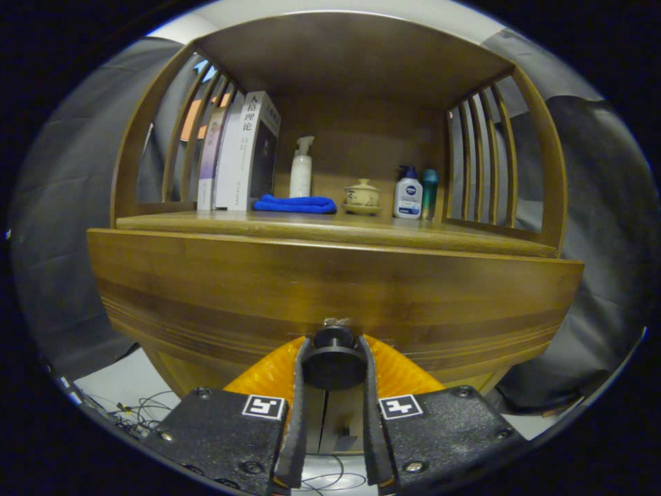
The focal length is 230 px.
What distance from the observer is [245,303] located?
0.547 ft

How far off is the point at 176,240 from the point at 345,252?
0.463 feet

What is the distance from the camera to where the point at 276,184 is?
0.52 metres

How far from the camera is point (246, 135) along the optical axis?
12.96 inches

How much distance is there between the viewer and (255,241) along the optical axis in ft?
0.52

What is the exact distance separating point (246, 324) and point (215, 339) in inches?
1.79

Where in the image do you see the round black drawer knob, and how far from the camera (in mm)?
(332, 359), 116 mm

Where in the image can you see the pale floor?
(118, 386)

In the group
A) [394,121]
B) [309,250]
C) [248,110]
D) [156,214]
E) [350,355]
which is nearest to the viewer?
[350,355]

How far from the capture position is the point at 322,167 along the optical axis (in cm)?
51.2

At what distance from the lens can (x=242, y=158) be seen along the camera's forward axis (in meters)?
0.34

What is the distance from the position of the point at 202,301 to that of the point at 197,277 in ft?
0.08

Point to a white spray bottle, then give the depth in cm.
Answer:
(300, 168), 46.2 cm

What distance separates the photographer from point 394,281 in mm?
161

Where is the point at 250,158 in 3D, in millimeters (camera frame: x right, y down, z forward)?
(-137, -174, 339)

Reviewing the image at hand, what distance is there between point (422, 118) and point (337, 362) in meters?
0.64

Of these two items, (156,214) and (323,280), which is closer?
(323,280)

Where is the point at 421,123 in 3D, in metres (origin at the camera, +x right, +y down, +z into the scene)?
(0.234, -0.382, 0.477)

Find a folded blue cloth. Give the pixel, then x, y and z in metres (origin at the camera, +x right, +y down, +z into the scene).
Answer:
(295, 203), at (-0.060, -0.088, 0.378)

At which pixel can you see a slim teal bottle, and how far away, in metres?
(429, 189), 0.492 metres

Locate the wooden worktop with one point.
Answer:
(442,238)

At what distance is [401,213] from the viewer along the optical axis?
49.3cm

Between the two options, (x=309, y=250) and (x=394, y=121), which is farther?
(x=394, y=121)
